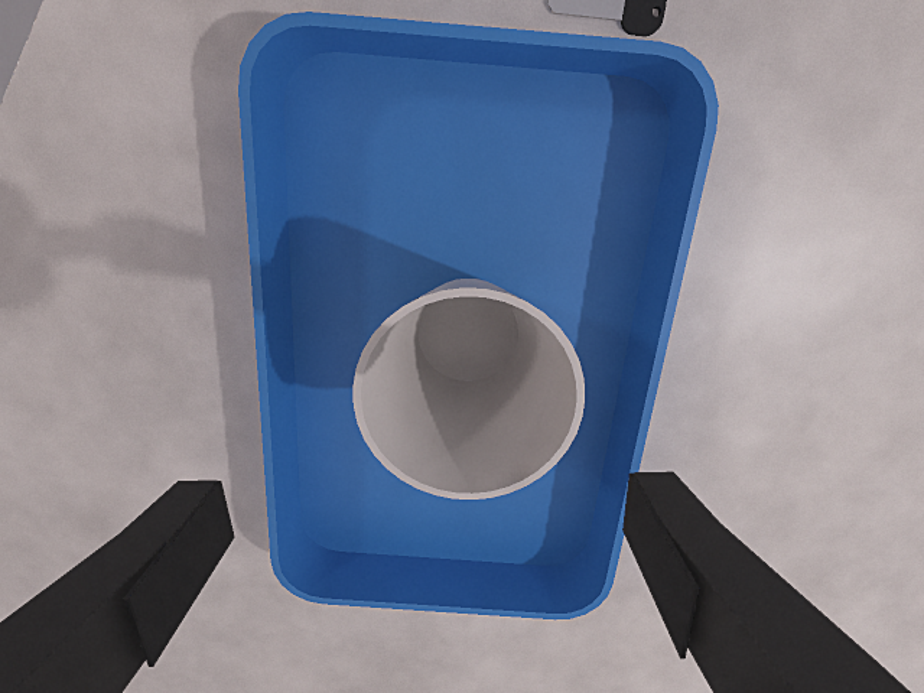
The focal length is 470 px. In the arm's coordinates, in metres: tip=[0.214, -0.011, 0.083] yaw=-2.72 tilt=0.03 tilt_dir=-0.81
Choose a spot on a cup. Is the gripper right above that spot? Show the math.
Cup: pixel (468, 391)
Going straight down, the gripper lands at: (449, 325)
Gap right in the image ≈ 0.010 m
Gap up in the image ≈ -0.034 m
Image right, in the arm's axes = (cos(yaw), sin(yaw)) = (cos(-2.72), sin(-2.72)) = (-0.912, -0.409)
Image up, in the arm's axes = (-sin(yaw), cos(yaw)) = (0.409, -0.912)
Move = gap right × image right + gap up × image up = 0.010 × (-0.912, -0.409) + (-0.034) × (0.409, -0.912) = (-0.023, 0.027) m
Goal = tip + move = (0.214, -0.011) + (-0.023, 0.027) = (0.191, 0.016) m
Distance to move = √((-0.023)² + 0.027²) = 0.035 m
Lined up (within 0.02 m)? 0.035 ≥ 0.02, so no
